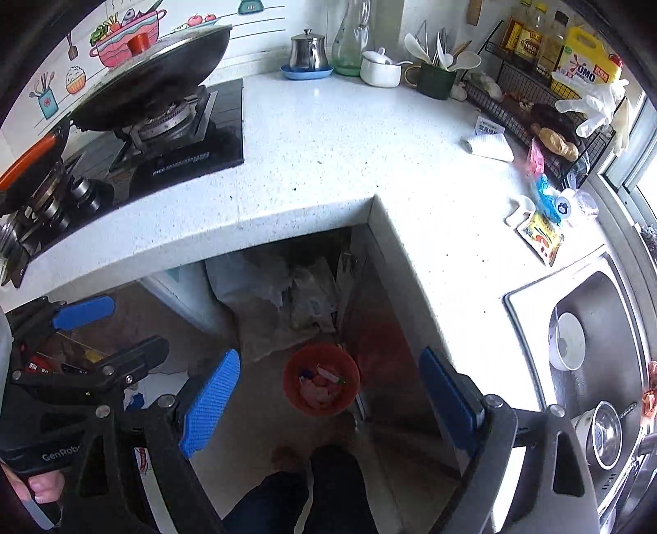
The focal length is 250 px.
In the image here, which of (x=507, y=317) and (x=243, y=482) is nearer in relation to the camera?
(x=507, y=317)

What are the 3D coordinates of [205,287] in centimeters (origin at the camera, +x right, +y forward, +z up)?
(-31.0, 56.8, -2.1)

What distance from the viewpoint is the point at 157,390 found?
0.796 m

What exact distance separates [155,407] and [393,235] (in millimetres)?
229

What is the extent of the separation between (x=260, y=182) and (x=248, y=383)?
32.71 inches

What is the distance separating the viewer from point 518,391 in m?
0.160

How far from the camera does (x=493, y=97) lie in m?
0.375

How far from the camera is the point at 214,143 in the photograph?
29.2 centimetres

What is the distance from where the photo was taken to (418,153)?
11.90 inches

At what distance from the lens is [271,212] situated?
0.240 metres

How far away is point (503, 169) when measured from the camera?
313 millimetres

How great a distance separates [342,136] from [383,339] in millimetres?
319

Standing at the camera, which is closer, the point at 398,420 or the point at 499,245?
the point at 499,245

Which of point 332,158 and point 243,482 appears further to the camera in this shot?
point 243,482

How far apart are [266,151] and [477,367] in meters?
0.336

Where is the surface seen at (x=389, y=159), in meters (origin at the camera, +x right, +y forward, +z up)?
(0.075, 0.290, 0.153)

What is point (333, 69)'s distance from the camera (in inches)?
18.07

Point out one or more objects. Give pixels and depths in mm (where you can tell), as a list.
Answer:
- blue packet (544, 193)
- red bin (321, 380): 825 mm
- sink (596, 329)
- white countertop (329, 156): 285 mm
- pink wrapper (536, 158)
- folded white tissue (489, 146): 315 mm
